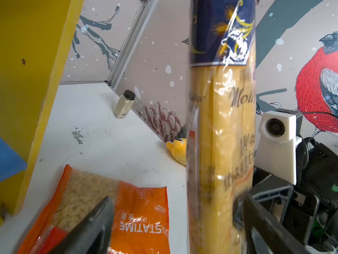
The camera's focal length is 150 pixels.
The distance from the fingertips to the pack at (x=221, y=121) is 5.3 centimeters.
